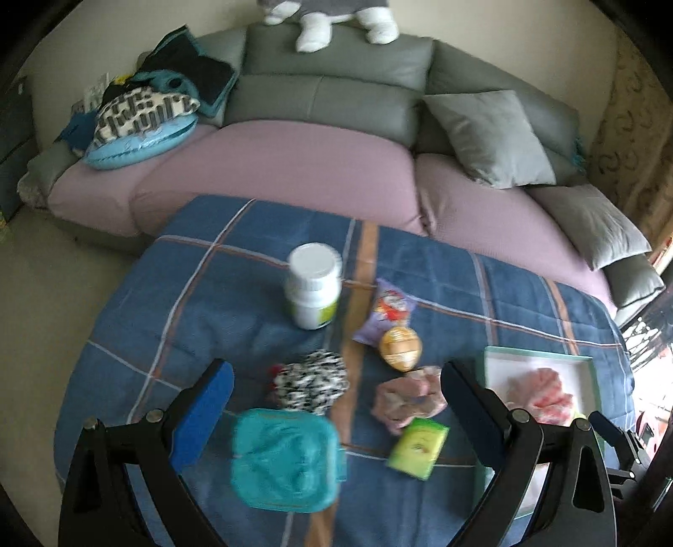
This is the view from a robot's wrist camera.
<question>Say the depth of the teal box at <284, 458>.</question>
<answer>0.153m</answer>
<question>How far away from the viewer does the spotted scrunchie at <309, 381> sit?</question>
<answer>0.222m</answer>
<question>Does the camera see the pink crumpled cloth at <410, 398> from a shorter distance than the blue-covered bench at <219, 294>? Reply YES or NO.</question>
<answer>YES</answer>
<question>depth check: the green tissue pack at <417, 448> beyond pixel <361, 187>? Reply YES or NO.</question>
<answer>NO</answer>
